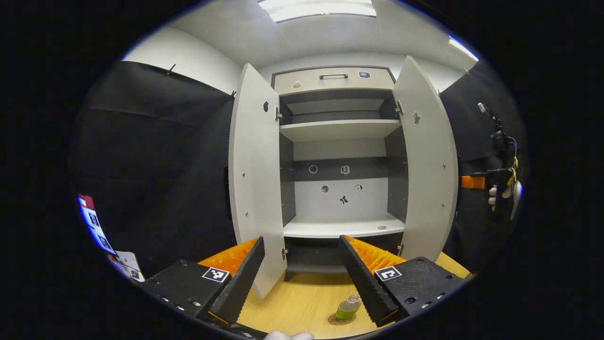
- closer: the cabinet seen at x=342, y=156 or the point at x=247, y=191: the point at x=247, y=191
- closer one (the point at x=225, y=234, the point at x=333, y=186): the point at x=333, y=186
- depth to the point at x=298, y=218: 70.8 cm
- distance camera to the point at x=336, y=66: 48.1 cm
